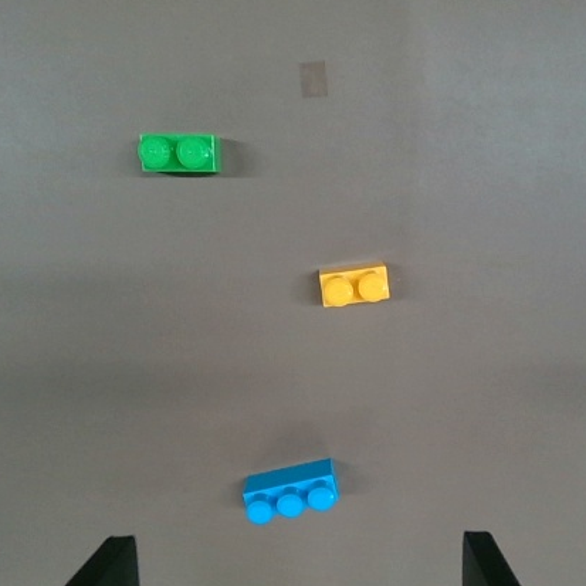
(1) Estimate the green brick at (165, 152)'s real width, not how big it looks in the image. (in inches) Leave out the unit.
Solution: 1.2
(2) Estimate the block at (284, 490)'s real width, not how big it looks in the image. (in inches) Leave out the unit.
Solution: 2.1
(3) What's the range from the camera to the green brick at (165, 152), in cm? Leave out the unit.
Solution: 46.0
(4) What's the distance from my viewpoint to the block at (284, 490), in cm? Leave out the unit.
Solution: 56.4
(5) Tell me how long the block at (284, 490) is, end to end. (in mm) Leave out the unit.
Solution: 96
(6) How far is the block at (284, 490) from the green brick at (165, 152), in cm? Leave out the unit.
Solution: 34.1
